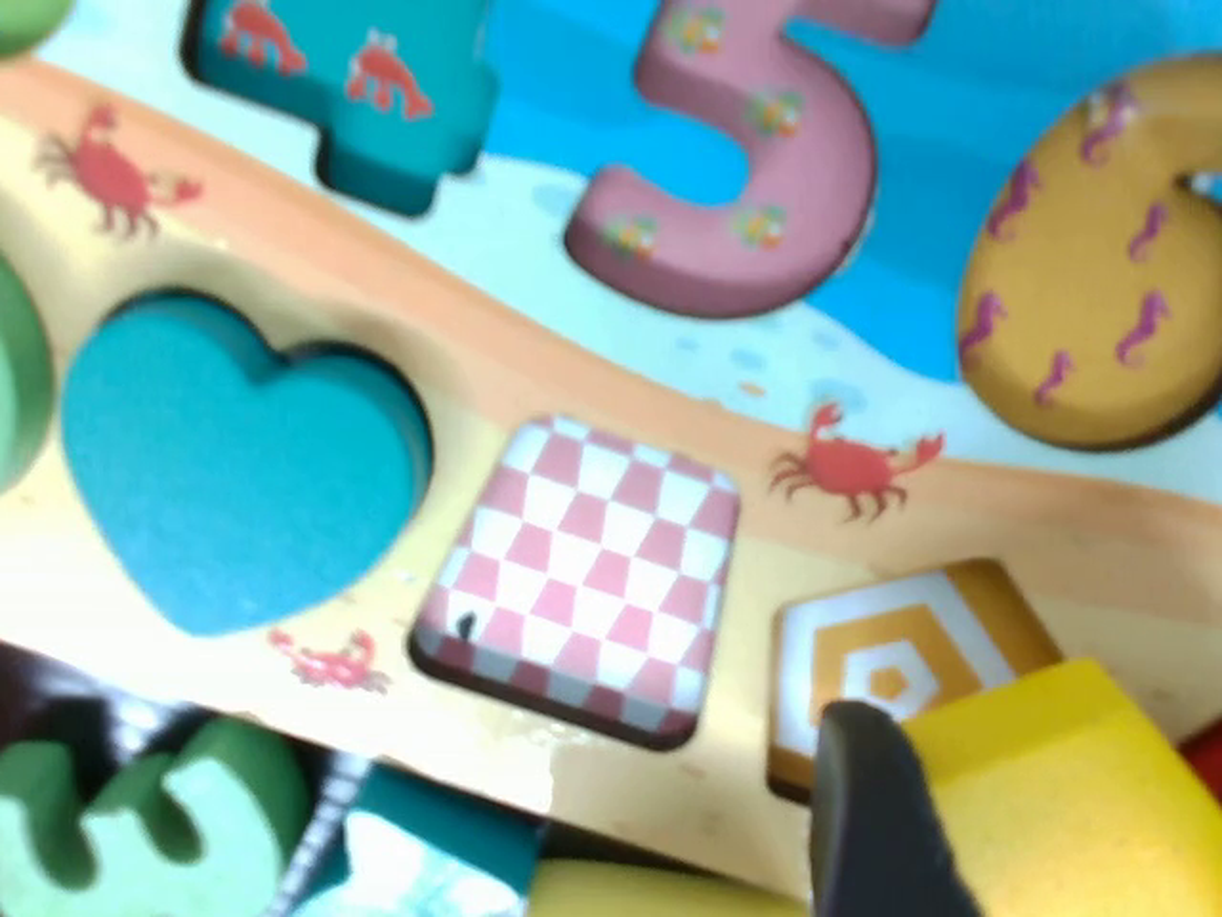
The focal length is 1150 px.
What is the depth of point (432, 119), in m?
0.097
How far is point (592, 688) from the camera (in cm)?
11.8
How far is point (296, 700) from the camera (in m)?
0.119
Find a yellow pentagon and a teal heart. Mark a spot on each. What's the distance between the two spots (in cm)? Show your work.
Yellow pentagon: pixel (1041, 784), depth ≈ 9.6 cm
Teal heart: pixel (231, 461), depth ≈ 10.0 cm
Gap in the image plane ≈ 7.4 cm
Depth gap = 10.0 − 9.6 = 0.4 cm
Straight-line distance = √(gap in the image plane² + depth gap²) = √(7.4² + 0.4²) = 7.4 cm
